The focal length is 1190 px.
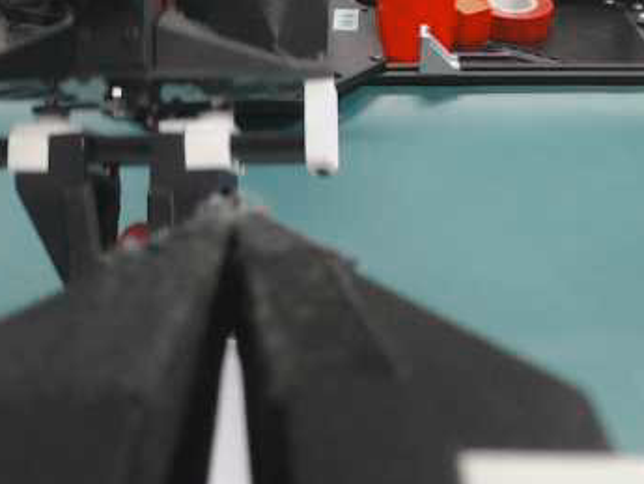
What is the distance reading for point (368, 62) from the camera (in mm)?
821

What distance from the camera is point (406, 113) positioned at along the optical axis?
0.796 m

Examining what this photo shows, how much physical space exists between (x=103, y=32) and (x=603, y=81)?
0.524 metres

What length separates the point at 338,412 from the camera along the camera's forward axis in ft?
0.215

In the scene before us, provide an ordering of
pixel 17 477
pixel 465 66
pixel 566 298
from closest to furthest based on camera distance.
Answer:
pixel 17 477
pixel 566 298
pixel 465 66

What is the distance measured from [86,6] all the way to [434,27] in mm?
496

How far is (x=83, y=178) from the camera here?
0.412 meters

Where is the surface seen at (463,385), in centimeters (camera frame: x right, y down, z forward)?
(0.8, 0.8, 6.9)

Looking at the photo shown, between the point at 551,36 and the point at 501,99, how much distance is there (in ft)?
0.447

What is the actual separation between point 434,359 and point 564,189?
0.664 metres

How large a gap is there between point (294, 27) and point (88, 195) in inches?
14.29

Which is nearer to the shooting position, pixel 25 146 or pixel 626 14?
pixel 25 146

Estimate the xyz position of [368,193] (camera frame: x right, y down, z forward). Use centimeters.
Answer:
(2.8, -2.9, 71.1)

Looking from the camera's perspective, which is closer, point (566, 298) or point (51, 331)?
point (51, 331)

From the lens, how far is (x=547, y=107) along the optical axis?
0.807m

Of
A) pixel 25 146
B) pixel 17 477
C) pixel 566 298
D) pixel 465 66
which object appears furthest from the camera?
pixel 465 66

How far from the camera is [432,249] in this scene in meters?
0.664

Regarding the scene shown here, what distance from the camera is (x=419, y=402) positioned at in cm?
6.7

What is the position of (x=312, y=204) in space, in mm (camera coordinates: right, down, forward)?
(-5, -22, 698)

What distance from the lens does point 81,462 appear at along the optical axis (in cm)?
6.0

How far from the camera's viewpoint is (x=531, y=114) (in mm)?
798

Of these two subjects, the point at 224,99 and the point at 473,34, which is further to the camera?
the point at 473,34

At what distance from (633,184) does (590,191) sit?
0.030 metres
